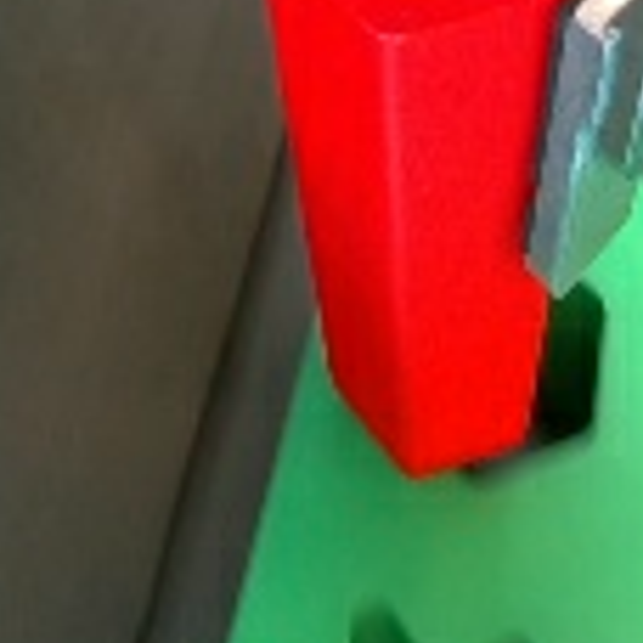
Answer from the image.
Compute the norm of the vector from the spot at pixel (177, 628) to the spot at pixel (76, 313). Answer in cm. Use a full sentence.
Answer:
The estimated distance from the spot at pixel (76, 313) to the spot at pixel (177, 628) is 6.7cm.
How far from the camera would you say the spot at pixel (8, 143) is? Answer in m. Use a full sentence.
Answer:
The camera sees the spot at pixel (8, 143) at a depth of 0.229m.
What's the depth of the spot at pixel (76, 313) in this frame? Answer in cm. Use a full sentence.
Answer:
Seen from the camera, the spot at pixel (76, 313) lies at a depth of 23.3cm.
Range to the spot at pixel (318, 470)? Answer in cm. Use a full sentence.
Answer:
The z-distance from the camera to the spot at pixel (318, 470) is 19.4cm.
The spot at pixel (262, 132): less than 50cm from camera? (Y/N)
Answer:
Y.
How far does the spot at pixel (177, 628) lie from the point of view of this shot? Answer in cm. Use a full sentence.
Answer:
The camera sees the spot at pixel (177, 628) at a depth of 23.3cm.
